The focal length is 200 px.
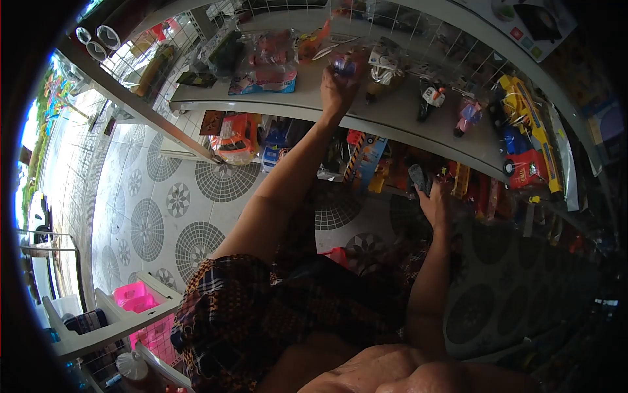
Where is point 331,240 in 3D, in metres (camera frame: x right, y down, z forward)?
(0.028, 0.163, 0.843)

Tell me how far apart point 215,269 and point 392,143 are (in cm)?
71.3

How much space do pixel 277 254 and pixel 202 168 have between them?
74.5cm

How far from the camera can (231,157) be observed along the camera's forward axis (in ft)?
2.188

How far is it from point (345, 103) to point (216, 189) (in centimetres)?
75.9

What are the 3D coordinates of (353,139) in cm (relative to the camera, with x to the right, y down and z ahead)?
(8.7, -18.7, 58.3)

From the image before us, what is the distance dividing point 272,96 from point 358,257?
680 millimetres

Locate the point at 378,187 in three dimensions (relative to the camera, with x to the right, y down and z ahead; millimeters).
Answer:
(200, -54, 733)

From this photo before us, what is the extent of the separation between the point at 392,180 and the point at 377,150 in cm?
20.3

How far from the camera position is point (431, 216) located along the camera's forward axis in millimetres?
346

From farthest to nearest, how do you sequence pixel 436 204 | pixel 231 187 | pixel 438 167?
pixel 231 187, pixel 438 167, pixel 436 204

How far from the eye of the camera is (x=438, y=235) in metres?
0.339

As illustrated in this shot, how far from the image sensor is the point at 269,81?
43.0 cm

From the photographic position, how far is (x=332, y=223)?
852 mm

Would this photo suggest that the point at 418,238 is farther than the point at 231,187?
No

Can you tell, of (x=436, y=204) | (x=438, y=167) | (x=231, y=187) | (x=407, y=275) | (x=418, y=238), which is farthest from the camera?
(x=231, y=187)

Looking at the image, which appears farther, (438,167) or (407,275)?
(438,167)

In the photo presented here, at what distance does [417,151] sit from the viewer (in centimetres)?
68.1

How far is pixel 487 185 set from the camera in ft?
1.825

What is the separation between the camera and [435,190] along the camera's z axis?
1.134 feet

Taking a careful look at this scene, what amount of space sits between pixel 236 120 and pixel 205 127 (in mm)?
106

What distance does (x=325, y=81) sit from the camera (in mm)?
354

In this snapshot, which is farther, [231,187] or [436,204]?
[231,187]
